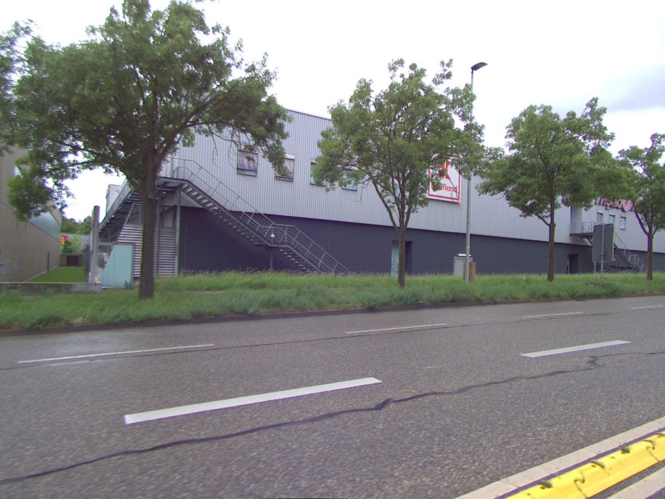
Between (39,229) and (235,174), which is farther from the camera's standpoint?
(39,229)

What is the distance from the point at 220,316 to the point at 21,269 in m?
30.1

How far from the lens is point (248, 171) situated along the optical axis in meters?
25.9

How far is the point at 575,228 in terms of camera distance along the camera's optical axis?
47.0 meters

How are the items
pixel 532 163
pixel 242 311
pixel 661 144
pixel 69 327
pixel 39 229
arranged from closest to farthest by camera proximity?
pixel 69 327, pixel 242 311, pixel 532 163, pixel 661 144, pixel 39 229

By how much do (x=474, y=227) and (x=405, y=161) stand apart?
23.3 meters

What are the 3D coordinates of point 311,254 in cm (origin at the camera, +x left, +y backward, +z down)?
(154, -2879, 32)

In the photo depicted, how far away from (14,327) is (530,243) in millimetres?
43346

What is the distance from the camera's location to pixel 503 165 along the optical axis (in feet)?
66.8

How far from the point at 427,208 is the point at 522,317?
23778 millimetres

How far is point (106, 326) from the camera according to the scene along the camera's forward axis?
9367 mm

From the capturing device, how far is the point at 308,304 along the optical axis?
40.8ft

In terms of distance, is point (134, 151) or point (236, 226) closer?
point (134, 151)

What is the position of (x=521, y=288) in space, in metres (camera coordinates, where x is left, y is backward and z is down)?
(-8.14, -18.17, 1.64)

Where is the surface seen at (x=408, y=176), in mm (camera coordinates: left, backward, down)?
(-3248, -17802, -3020)

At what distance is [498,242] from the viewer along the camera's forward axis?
3974cm

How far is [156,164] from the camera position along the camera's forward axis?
39.6ft

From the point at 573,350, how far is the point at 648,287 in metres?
20.4

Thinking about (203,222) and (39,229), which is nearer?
(203,222)

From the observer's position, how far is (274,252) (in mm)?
27281

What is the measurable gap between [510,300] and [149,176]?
45.5ft

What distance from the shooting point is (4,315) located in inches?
347

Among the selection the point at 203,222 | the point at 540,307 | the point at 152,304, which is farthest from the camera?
the point at 203,222
